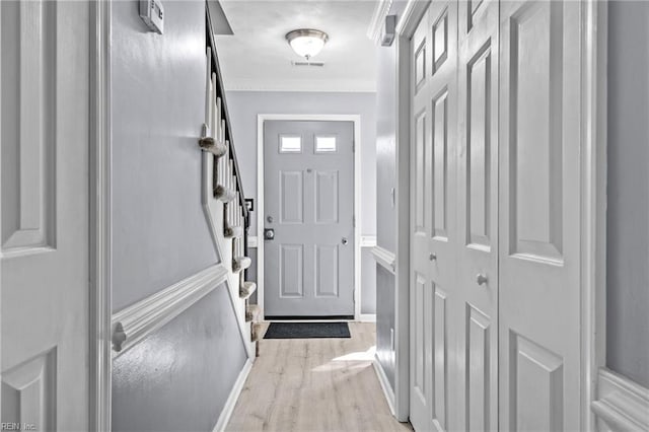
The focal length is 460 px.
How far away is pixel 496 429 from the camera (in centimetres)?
132

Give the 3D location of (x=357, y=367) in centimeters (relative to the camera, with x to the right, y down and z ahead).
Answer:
(24, 109, 334)

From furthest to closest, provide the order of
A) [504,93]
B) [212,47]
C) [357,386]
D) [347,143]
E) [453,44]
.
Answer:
1. [347,143]
2. [357,386]
3. [212,47]
4. [453,44]
5. [504,93]

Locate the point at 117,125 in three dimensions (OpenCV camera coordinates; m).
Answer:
(-0.50, -0.22, 1.12)

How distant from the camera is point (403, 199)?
244cm

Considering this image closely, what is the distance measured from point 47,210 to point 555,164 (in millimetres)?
1004

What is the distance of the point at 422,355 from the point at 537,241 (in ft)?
4.17

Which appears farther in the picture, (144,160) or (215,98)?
(215,98)

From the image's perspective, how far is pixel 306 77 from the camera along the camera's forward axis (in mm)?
4617

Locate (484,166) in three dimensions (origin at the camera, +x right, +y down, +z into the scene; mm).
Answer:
(482, -148, 1400)

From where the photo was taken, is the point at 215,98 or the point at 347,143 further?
the point at 347,143

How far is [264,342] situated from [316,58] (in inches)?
98.9

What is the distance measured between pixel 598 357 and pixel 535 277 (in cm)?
29

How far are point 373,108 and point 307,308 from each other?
7.23 ft

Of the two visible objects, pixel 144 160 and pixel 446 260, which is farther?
pixel 446 260

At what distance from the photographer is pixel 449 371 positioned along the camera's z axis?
1.76m

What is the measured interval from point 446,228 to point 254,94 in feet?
11.4

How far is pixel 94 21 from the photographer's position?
973 mm

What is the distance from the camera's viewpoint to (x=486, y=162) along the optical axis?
4.56 ft

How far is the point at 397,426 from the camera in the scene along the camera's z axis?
7.82 ft

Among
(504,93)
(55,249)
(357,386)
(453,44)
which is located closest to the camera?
(55,249)

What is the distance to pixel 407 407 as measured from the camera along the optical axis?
2.43m

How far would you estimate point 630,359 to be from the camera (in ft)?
2.37
